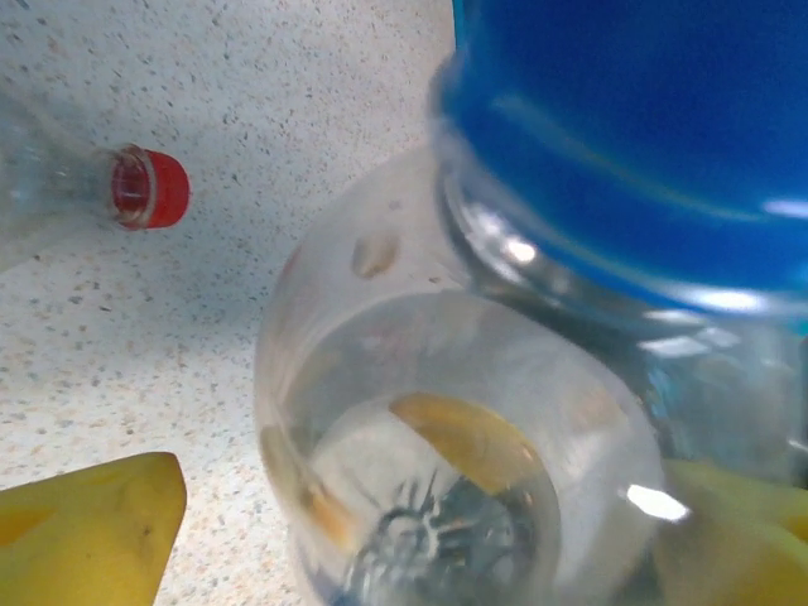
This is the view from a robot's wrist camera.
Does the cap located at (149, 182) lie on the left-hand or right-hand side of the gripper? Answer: Left
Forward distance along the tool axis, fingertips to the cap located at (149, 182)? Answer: 10.9 cm
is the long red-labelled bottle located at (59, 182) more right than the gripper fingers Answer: No
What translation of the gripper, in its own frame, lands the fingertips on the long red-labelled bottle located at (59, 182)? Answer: 14.0 cm left; 2.8 cm up; 12.3 cm forward
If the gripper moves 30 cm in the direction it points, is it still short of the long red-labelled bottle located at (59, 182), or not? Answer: No
